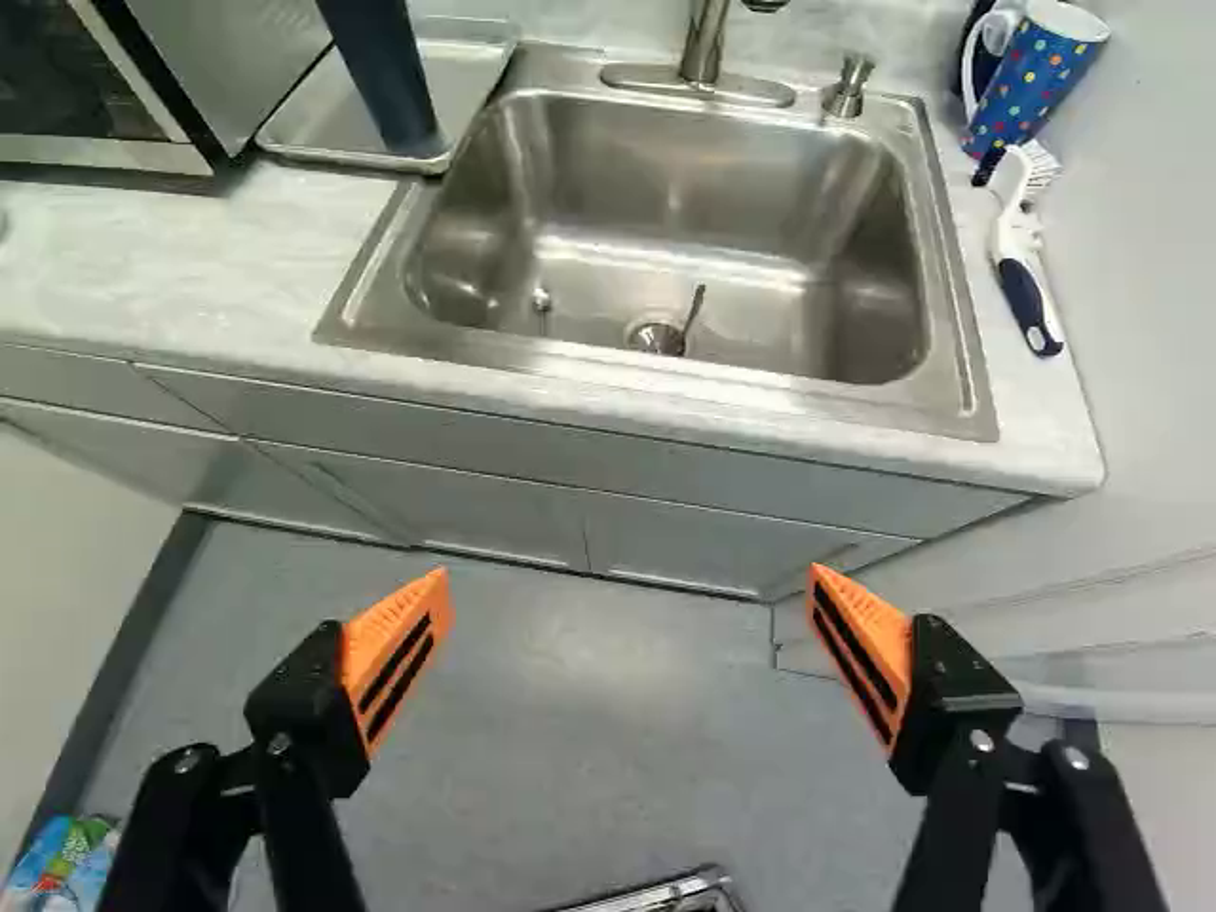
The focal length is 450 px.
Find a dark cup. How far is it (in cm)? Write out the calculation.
Pixel: (382, 73)
Endpoints: (356, 84), (422, 66)
Size in pixels = sqrt((422 - 356)^2 + (84 - 66)^2) = 68 px
Physical size ≈ 6.6 cm
Depth = focal length * physical size / size in pixels = 450 * 6.6 / 68 = 43.7 cm
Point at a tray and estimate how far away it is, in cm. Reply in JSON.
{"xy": [460, 80], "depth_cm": 54.2}
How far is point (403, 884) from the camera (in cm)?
82.5
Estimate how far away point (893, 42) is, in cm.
54.8
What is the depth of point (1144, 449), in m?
0.320
